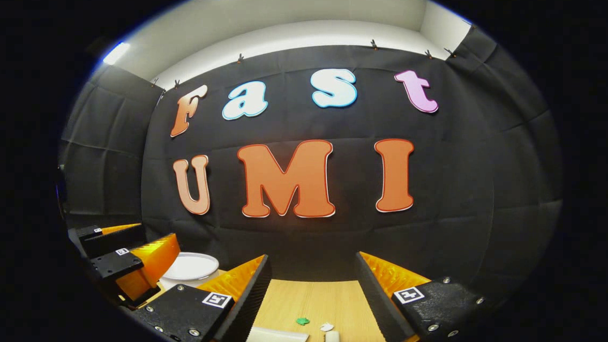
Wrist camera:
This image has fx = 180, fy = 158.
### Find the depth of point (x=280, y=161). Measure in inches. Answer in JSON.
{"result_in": 23.8}

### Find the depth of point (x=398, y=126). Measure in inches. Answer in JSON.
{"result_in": 21.6}

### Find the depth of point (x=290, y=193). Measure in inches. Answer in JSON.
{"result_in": 23.1}

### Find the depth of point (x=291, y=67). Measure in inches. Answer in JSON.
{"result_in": 24.5}

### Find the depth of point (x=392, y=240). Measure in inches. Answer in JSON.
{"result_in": 21.1}

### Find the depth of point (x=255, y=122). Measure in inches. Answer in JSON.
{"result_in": 24.7}

